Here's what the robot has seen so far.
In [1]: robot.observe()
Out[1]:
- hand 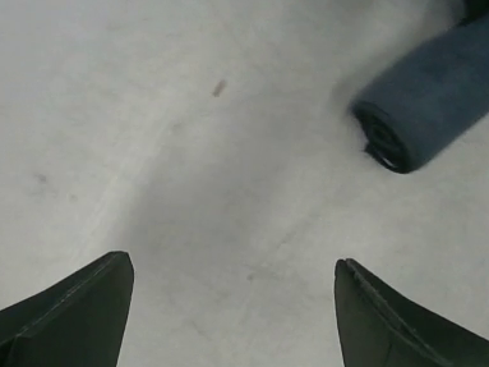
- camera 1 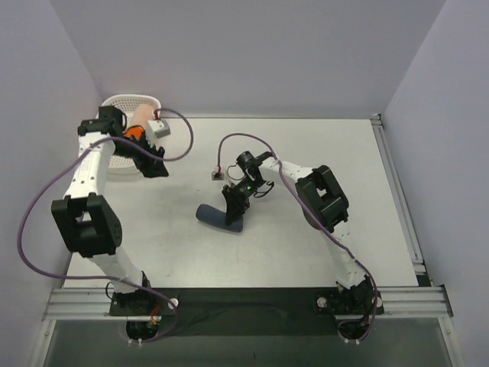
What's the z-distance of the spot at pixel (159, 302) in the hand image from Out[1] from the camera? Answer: Roughly 317 mm
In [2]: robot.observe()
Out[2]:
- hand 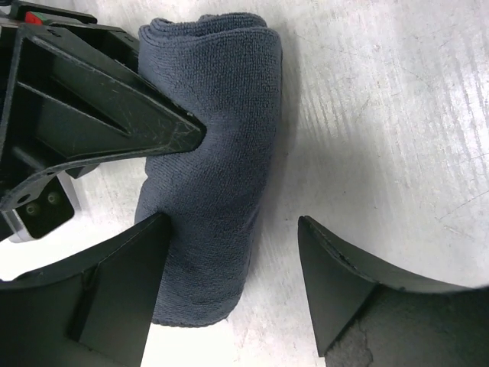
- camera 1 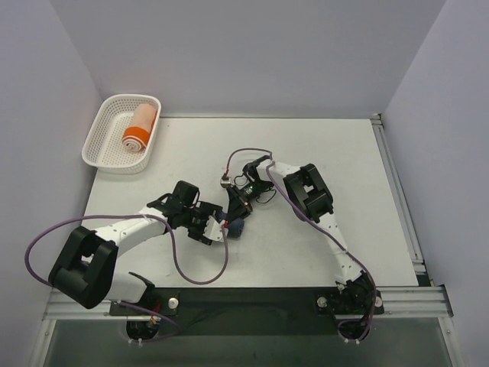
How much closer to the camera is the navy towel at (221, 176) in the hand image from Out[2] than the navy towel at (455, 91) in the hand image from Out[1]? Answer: 145 mm
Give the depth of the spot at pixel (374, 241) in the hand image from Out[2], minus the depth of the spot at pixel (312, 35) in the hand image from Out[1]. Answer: -172 mm
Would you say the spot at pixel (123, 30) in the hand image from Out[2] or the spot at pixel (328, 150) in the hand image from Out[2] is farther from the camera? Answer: The spot at pixel (123, 30) in the hand image from Out[2]
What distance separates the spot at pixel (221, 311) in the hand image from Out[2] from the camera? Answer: Roughly 162 mm
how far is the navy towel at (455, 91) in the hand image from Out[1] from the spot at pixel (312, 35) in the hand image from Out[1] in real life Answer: Roughly 97 mm
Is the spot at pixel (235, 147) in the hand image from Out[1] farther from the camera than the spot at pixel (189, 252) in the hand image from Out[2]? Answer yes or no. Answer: Yes
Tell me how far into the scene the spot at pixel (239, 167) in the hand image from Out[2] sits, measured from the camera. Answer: Roughly 133 mm
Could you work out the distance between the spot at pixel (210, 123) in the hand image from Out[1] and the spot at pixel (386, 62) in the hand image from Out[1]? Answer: Roughly 122 mm
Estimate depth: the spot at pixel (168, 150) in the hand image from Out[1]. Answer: Roughly 316 mm
